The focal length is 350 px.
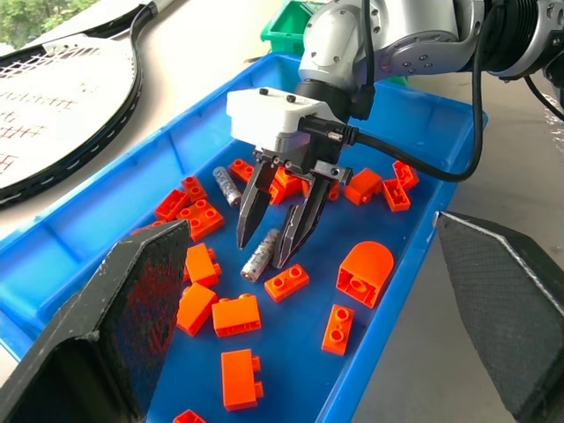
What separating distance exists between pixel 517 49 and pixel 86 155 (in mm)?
378

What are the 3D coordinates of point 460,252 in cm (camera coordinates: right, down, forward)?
(4.5, 1.0, 8.8)

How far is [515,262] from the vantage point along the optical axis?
0.067m

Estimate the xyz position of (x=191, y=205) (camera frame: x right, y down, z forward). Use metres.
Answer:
(-0.079, -0.008, 0.297)

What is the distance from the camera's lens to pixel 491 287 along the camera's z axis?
0.074 m

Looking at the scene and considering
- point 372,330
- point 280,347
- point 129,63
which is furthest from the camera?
point 129,63

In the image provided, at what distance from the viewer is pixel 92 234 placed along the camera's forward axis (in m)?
0.258

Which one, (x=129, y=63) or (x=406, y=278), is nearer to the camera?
(x=406, y=278)

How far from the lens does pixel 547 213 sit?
286mm

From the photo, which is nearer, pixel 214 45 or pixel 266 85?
pixel 266 85

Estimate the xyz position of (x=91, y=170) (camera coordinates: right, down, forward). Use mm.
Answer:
(-193, -45, 342)

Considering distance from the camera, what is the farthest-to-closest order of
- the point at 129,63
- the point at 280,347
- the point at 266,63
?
the point at 129,63
the point at 266,63
the point at 280,347

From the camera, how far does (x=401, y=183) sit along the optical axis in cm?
29.5

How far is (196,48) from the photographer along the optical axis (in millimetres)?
497

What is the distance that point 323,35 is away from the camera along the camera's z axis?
229mm

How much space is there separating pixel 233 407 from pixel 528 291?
0.176 metres

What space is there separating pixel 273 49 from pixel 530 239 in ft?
1.145

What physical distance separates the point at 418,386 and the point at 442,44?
212 mm

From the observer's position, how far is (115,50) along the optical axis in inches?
19.05

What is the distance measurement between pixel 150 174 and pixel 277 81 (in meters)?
0.174

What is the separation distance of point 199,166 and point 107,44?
0.313m

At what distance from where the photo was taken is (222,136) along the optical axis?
334 mm

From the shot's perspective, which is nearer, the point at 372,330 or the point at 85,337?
the point at 85,337
